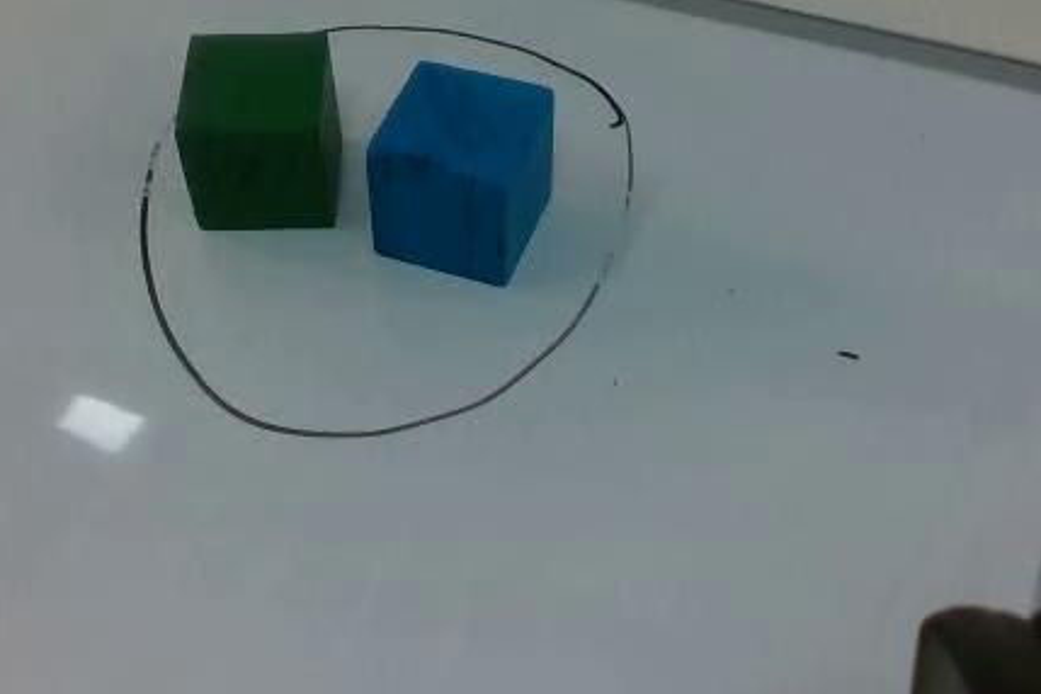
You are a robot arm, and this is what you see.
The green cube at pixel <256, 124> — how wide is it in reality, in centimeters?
Around 5.6 centimeters
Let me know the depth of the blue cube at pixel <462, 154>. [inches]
Around 18.6 inches
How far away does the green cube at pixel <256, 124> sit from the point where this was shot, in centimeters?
Around 48.8 centimeters
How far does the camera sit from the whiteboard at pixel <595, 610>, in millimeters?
Around 423 millimeters
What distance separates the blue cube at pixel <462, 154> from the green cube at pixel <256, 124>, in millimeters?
Around 71 millimeters
